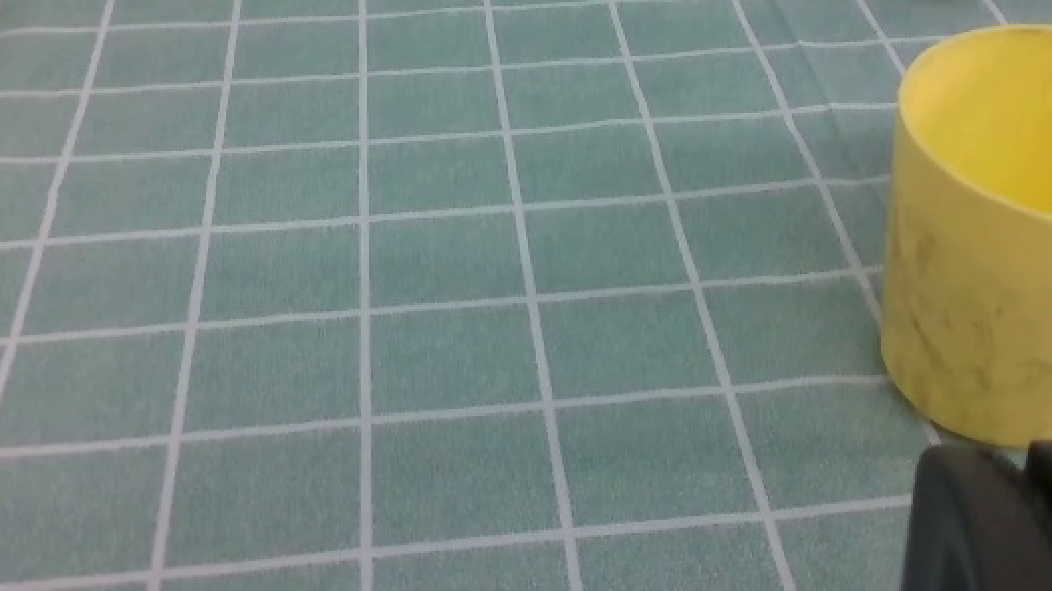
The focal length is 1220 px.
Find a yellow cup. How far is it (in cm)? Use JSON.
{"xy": [1034, 255], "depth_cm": 26.5}
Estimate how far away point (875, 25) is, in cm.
48.3
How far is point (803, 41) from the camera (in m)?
0.476
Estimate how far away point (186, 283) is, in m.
0.372
